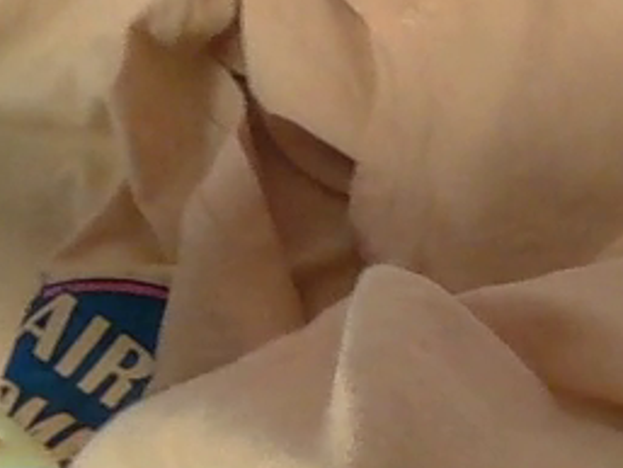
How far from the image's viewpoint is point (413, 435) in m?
0.109

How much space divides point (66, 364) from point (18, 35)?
128mm

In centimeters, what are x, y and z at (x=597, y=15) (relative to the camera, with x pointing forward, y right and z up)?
(24.9, 7.7, 5.9)

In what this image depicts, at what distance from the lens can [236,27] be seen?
0.330 m

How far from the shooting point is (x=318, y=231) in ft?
1.005

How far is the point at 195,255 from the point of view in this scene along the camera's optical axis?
0.928 ft

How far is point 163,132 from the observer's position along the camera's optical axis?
0.327m

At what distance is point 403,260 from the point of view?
0.906 feet

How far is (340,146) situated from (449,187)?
0.130 ft

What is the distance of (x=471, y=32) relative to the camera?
27.3 cm

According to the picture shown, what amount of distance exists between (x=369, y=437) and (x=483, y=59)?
0.183 metres

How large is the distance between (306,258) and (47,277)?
0.088m

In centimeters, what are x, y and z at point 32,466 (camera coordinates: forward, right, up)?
(16.9, -4.8, -4.0)

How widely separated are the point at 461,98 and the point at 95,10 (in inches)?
5.51

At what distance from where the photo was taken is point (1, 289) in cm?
36.1

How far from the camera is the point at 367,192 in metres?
0.284

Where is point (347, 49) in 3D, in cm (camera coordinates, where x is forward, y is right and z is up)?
(30.0, 1.2, 5.9)

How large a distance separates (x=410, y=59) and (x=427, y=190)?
4.5 centimetres
